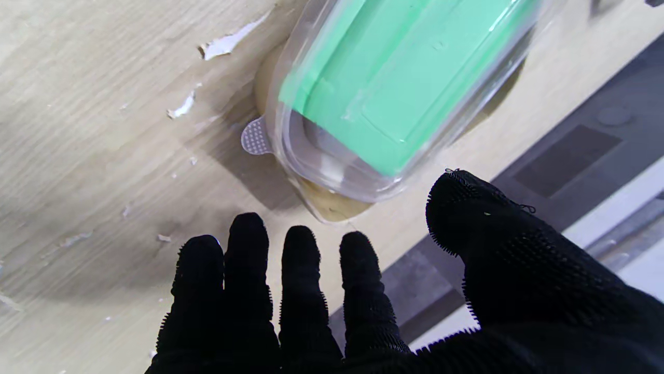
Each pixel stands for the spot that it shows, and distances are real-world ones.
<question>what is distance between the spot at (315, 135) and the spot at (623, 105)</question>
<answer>489mm</answer>
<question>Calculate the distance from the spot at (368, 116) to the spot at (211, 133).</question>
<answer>82mm</answer>
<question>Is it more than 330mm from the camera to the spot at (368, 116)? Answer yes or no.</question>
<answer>no</answer>
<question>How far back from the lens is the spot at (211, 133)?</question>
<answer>149mm</answer>
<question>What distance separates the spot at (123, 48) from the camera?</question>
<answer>109mm</answer>
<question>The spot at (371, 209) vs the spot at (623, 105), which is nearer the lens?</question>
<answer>the spot at (371, 209)</answer>
